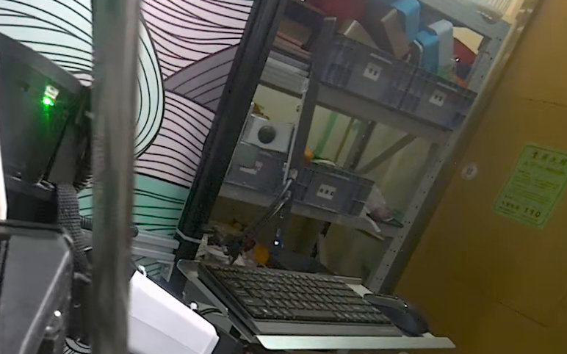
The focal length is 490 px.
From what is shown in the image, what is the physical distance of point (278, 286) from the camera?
0.745m

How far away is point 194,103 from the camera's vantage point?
67.2 cm

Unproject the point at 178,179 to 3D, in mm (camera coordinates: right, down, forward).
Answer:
(-145, 2, 690)

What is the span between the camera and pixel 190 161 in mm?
693

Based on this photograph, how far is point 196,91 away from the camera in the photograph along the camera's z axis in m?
0.668

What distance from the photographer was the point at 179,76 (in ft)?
2.122

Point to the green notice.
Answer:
[536,184]

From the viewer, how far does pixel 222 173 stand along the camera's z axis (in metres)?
0.700

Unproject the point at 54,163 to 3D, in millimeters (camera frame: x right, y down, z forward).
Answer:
(-118, -9, 242)

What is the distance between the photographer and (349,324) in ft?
2.463

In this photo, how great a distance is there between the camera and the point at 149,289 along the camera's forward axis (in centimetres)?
36.7
